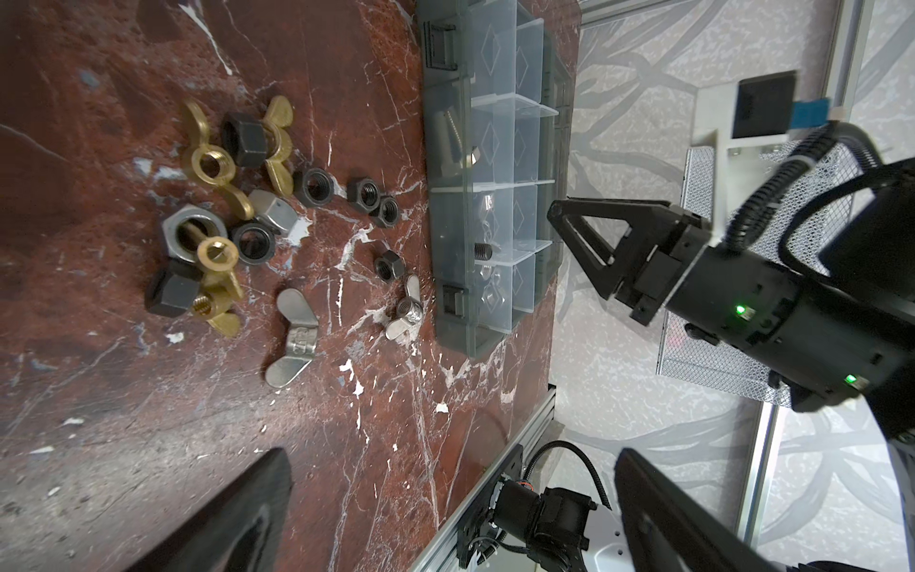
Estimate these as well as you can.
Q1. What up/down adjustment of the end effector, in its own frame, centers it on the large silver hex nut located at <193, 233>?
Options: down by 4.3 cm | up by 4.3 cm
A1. up by 4.3 cm

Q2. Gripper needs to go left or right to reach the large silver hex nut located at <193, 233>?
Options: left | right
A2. left

